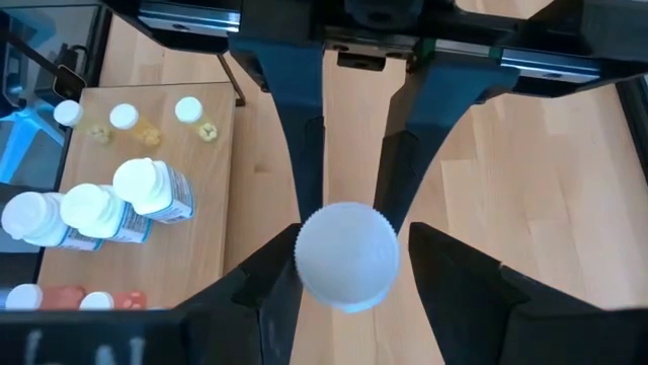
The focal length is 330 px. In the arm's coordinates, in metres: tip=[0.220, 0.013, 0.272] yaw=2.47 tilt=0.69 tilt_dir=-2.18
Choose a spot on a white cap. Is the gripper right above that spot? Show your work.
White cap: pixel (347, 247)
Where the gripper would land: (354, 234)
Offset right in the image ≈ -0.003 m
Offset up in the image ≈ -0.007 m
Image right, in the arm's axes = (cos(yaw), sin(yaw)) = (cos(2.47), sin(2.47)) = (-0.783, 0.622)
Image up, in the arm's axes = (-sin(yaw), cos(yaw)) = (-0.622, -0.783)
Move = offset right × image right + offset up × image up = -0.003 × (-0.783, 0.622) + (-0.007) × (-0.622, -0.783) = (0.007, 0.004) m
Goal = tip + move = (0.220, 0.013) + (0.007, 0.004) = (0.227, 0.017) m
Distance to move = √(0.007² + 0.004²) = 0.008 m
Lined up (within 0.02 m)? 0.008 < 0.02, so yes
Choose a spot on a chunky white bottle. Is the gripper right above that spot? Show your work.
Chunky white bottle: pixel (95, 212)
Where the gripper would land: (354, 234)
Offset right in the image ≈ -0.220 m
Offset up in the image ≈ 0.047 m
Image right, in the arm's axes = (cos(yaw), sin(yaw)) = (cos(2.47), sin(2.47)) = (-0.783, 0.622)
Image up, in the arm's axes = (-sin(yaw), cos(yaw)) = (-0.622, -0.783)
Move = offset right × image right + offset up × image up = -0.220 × (-0.783, 0.622) + 0.047 × (-0.622, -0.783) = (0.143, -0.174) m
Goal = tip + move = (0.220, 0.013) + (0.143, -0.174) = (0.363, -0.161) m
Distance to move = √(0.143² + (-0.174)²) = 0.225 m
Lined up (within 0.02 m)? 0.225 ≥ 0.02, so no
